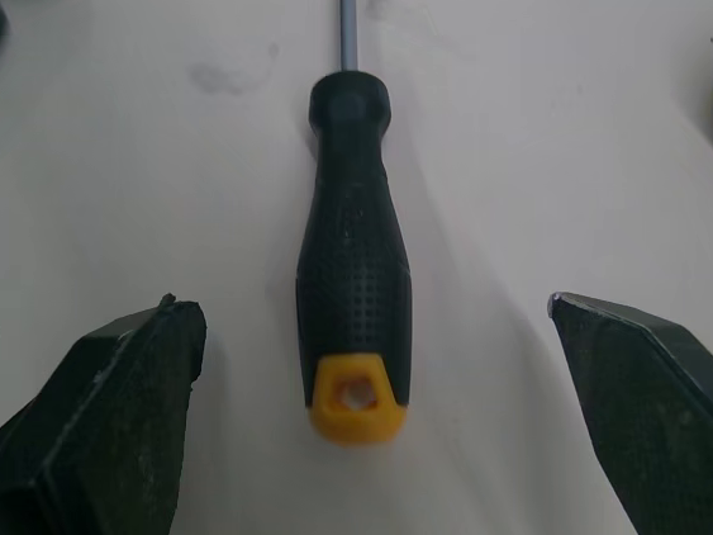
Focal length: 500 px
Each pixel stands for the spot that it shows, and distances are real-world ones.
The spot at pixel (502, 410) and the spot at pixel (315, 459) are 1.6 in apart.
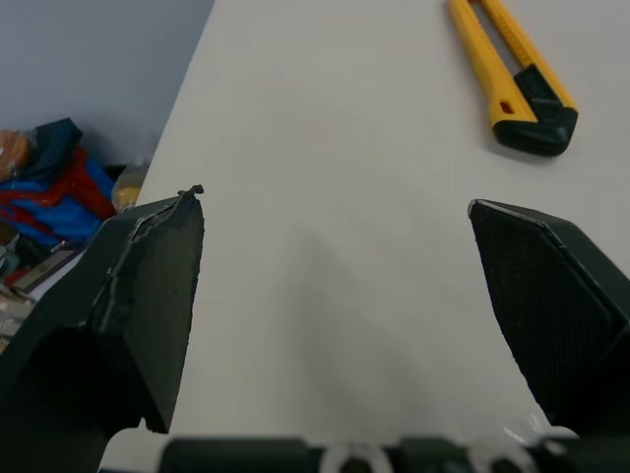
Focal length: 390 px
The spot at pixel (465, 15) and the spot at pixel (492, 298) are 9.1 in apart.
